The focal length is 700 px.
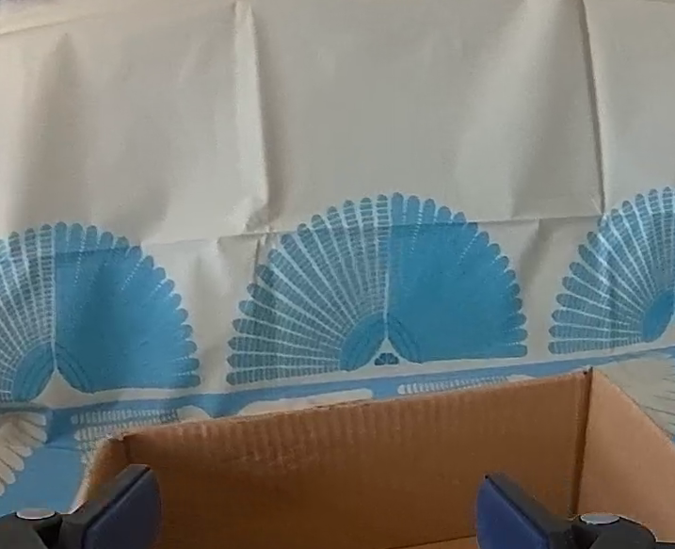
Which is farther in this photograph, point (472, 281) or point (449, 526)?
point (472, 281)

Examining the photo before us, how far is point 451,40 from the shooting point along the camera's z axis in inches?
24.86

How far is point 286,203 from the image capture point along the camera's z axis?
0.625 meters

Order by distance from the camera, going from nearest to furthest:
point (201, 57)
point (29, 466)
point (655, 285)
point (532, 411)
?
point (532, 411) → point (29, 466) → point (201, 57) → point (655, 285)

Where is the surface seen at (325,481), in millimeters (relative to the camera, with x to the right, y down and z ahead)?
(-7, 118, 389)

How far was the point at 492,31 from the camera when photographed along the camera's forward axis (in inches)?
24.97

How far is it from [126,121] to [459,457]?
421 millimetres

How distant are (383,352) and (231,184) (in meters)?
0.207

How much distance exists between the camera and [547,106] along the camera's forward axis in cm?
64.3

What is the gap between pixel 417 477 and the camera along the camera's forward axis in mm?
394

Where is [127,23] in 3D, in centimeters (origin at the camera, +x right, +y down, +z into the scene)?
(-19.3, -23.6, 60.6)

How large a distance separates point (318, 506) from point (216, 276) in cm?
28.0

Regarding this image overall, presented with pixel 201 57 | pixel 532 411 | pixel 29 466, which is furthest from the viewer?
pixel 201 57

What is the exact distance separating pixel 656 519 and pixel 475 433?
0.383ft

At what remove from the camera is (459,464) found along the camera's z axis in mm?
393

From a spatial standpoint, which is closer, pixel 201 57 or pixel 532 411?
pixel 532 411

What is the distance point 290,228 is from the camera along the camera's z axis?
62.5 centimetres

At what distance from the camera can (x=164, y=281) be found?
0.621 metres

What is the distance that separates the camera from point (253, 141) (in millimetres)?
621

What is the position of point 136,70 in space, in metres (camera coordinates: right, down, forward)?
(-0.183, -0.189, 0.609)

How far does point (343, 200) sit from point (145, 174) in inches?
7.11

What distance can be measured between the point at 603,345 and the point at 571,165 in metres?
0.181

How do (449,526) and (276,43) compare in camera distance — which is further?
(276,43)
